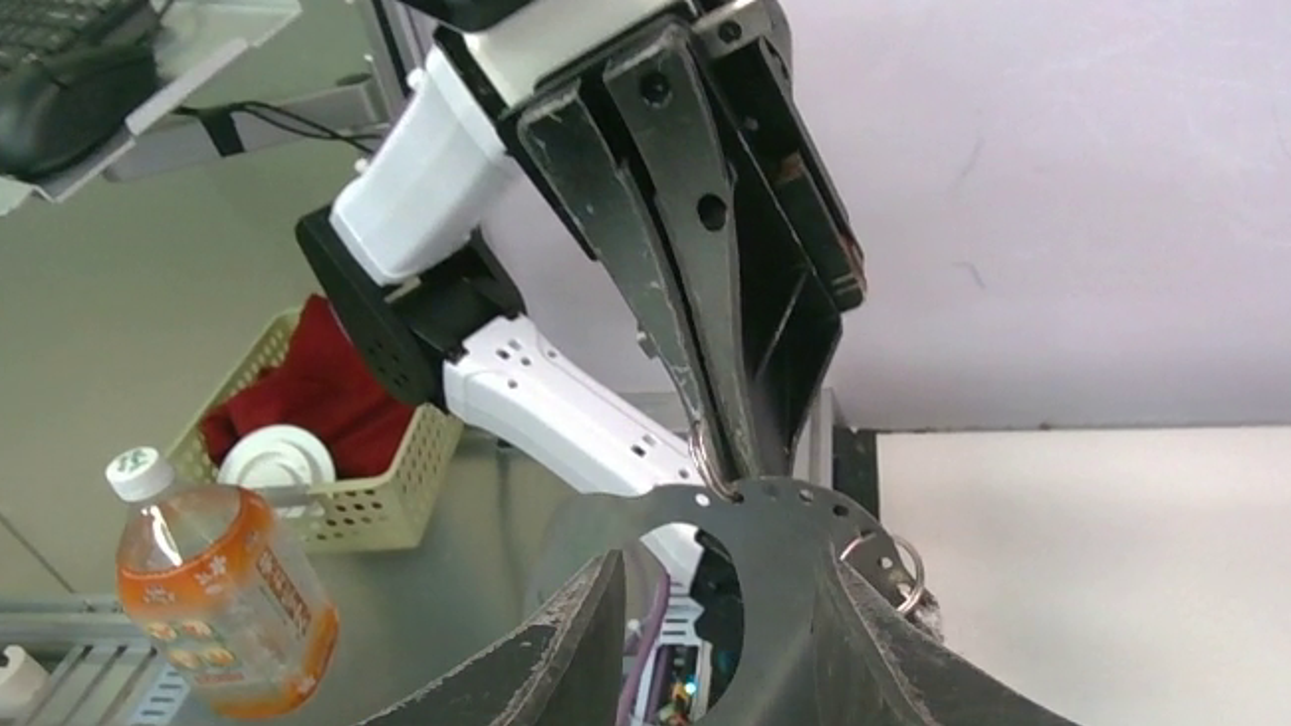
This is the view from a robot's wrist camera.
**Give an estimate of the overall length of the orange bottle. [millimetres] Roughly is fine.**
196 millimetres

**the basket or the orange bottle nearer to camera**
The orange bottle

